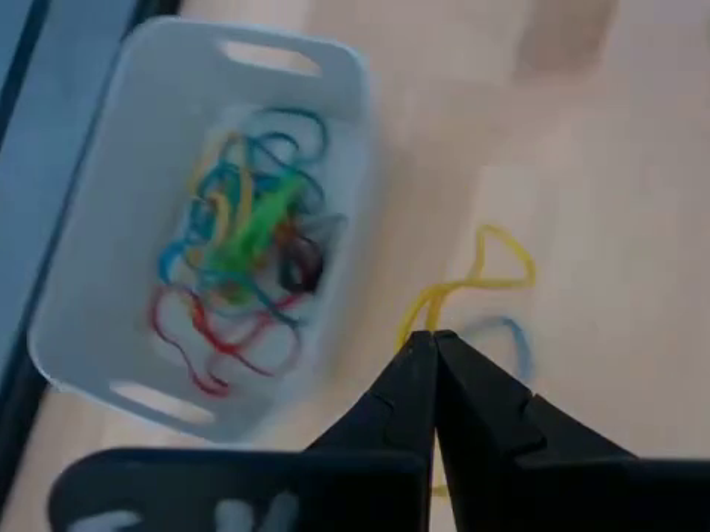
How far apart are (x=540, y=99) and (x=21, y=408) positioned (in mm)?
390

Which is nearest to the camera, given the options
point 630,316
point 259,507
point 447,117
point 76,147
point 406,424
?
point 259,507

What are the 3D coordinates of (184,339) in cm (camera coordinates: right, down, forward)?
(-10.9, 4.7, 30.9)

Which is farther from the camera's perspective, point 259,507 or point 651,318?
point 651,318

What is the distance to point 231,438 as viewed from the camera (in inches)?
8.56

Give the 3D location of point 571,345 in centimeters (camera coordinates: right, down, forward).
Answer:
(11.7, 4.3, 25.4)

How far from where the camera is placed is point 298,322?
0.29 m

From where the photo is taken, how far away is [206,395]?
0.28 metres

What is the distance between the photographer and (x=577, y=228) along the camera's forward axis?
0.26 metres

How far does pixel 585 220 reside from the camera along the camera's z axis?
0.855ft

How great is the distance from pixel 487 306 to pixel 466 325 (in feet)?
0.05

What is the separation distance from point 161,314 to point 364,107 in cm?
18.8

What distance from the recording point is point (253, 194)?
0.28 meters

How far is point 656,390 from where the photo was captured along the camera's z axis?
0.788 feet

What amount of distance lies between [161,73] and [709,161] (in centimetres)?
30.5

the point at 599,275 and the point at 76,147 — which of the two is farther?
the point at 76,147

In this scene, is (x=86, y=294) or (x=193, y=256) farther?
(x=193, y=256)

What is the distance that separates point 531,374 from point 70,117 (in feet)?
1.28

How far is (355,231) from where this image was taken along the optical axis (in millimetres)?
263

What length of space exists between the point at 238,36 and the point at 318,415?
0.701ft

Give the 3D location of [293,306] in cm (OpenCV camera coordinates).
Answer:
(-3.7, 2.5, 29.4)

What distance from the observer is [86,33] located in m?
0.39

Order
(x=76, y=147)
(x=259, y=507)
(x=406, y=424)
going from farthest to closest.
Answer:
(x=76, y=147)
(x=406, y=424)
(x=259, y=507)
